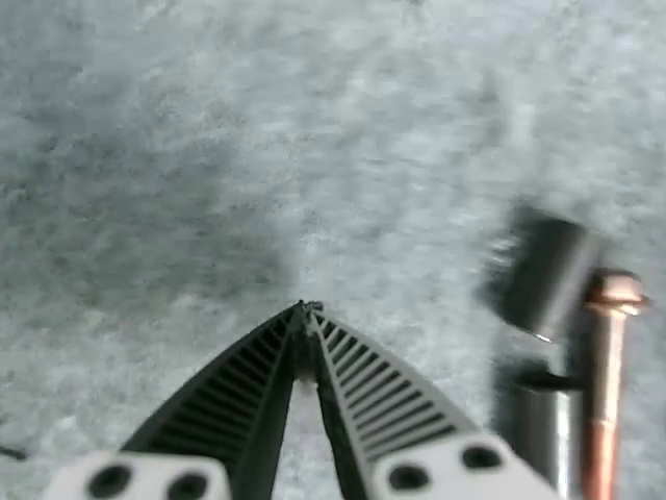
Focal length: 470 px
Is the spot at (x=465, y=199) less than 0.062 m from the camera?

No.

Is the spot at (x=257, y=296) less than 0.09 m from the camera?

No.

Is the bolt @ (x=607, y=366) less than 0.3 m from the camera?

Yes.

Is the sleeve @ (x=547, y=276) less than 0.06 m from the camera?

No.

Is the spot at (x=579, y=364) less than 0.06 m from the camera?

No.

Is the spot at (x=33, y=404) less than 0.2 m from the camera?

Yes.

